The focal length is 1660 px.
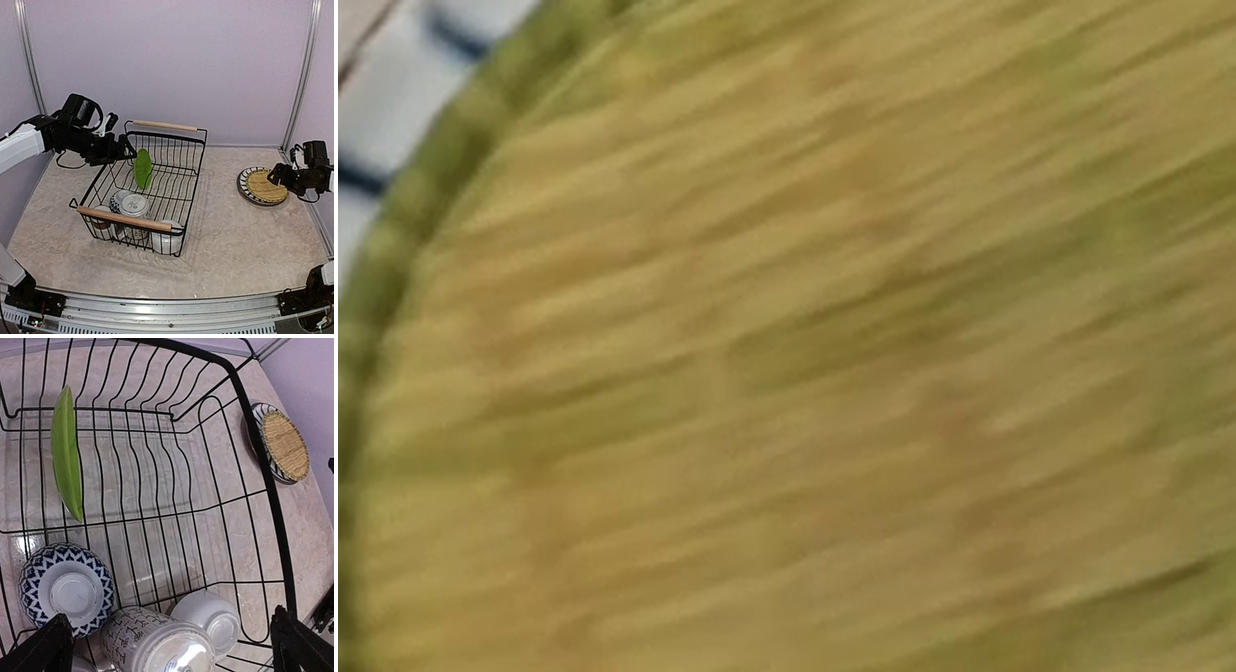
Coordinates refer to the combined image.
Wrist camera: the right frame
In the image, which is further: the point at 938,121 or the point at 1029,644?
the point at 938,121

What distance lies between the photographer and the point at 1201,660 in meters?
0.182

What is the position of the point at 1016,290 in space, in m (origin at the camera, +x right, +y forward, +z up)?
(0.028, 0.204, 0.006)

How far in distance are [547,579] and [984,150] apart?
7.7 cm

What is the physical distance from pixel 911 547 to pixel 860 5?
0.233 ft

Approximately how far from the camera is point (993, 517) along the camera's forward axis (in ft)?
0.646

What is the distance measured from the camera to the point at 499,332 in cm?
21.7

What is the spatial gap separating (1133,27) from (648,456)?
81 mm

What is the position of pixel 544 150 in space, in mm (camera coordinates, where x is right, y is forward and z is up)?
(-33, 222, 25)

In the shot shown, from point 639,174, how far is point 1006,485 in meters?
0.064

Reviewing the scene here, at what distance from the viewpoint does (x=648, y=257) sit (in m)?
0.217

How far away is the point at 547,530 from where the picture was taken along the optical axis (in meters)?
0.209

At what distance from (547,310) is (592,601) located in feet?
0.130

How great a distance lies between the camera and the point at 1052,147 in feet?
0.675

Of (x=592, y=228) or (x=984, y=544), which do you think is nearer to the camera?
(x=984, y=544)

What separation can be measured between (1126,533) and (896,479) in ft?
0.095

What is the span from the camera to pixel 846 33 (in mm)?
216

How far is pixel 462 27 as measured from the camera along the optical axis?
24.9cm

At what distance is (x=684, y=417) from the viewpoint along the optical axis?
211mm

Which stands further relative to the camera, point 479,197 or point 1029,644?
point 479,197

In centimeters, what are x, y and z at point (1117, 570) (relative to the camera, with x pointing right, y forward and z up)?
(3.8, 19.0, -2.7)
